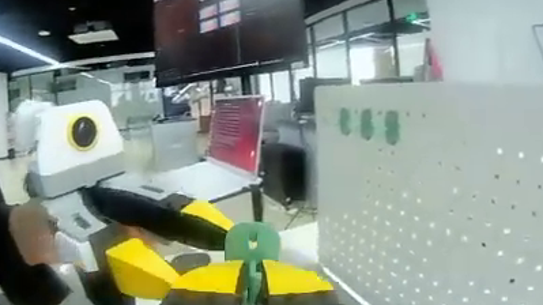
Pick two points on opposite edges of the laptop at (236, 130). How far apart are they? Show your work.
Physical size ~ 22.8 cm
Endpoints: (232, 166), (240, 96)
Apparent size = sqrt((240 - 232)**2 + (166 - 96)**2) = 70 px
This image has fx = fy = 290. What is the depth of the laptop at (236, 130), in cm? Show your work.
Distance from the camera = focal length * physical size / apparent size = 290 * 22.8 / 70 = 94.5 cm
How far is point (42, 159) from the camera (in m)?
0.161
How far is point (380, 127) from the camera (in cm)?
35.8
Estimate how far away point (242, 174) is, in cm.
86.3
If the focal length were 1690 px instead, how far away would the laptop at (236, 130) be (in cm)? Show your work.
Distance from the camera = focal length * physical size / apparent size = 1690 * 22.8 / 70 = 550.5 cm
